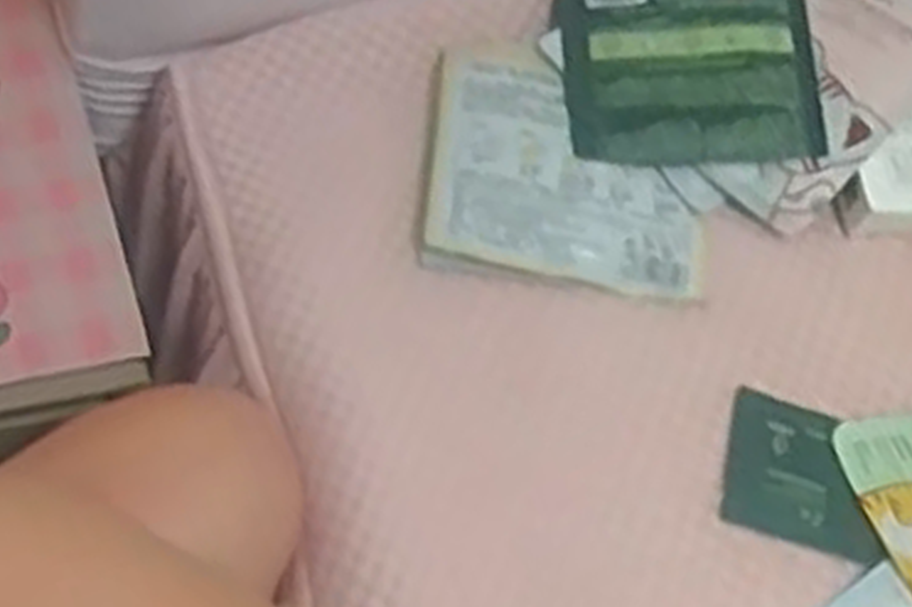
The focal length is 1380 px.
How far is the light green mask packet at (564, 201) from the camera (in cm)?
70.3
